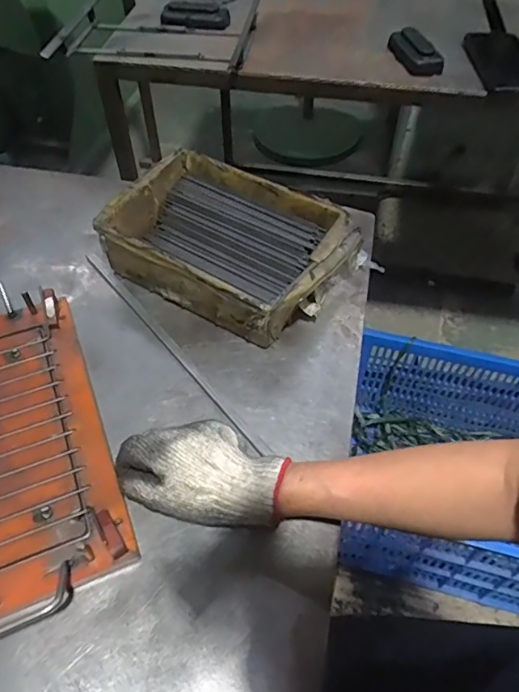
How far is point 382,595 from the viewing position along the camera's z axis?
108.0 cm

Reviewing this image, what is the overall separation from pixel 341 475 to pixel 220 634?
0.155 m

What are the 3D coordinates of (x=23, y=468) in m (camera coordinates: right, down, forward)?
(-0.212, 0.110, 0.466)

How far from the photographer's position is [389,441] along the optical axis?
4.101ft

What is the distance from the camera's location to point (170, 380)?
543 millimetres

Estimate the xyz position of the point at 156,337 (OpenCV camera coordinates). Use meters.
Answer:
(-0.112, -0.009, 0.568)

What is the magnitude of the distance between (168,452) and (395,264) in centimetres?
123.0

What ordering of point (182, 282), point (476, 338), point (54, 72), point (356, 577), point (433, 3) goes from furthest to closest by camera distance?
point (54, 72), point (476, 338), point (356, 577), point (433, 3), point (182, 282)

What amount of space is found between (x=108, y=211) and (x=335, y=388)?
32.0 cm

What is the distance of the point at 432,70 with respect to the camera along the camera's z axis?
71.4cm

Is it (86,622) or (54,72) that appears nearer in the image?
(86,622)

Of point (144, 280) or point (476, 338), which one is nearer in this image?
point (144, 280)

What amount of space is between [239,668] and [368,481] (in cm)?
17.2

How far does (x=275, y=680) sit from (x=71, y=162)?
1944mm

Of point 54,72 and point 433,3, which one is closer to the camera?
point 433,3

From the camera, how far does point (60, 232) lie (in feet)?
2.218

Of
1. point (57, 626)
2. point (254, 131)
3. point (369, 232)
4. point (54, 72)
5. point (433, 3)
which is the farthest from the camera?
point (254, 131)

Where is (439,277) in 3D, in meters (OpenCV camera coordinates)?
(0.530, -0.201, 1.533)

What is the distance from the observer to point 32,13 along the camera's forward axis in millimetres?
1584

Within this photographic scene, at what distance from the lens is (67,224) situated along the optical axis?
0.686m

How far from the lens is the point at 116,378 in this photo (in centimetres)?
54.4

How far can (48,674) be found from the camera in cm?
38.7

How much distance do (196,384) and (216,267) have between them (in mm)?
153
